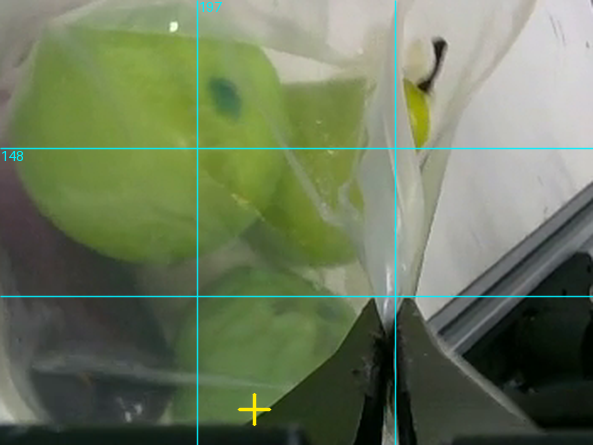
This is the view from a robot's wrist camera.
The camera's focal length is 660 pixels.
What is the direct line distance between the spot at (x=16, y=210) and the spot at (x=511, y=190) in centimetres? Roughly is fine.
34
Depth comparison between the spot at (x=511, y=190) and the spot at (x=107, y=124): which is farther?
spot at (x=511, y=190)
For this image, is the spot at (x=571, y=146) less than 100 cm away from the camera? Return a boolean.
True
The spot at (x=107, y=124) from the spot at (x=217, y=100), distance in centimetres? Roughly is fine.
4
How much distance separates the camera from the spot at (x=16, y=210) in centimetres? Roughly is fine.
31
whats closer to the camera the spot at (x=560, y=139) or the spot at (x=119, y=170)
spot at (x=119, y=170)
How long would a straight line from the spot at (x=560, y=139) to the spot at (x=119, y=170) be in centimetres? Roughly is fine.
41
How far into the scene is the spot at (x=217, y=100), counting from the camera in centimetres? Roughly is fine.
22
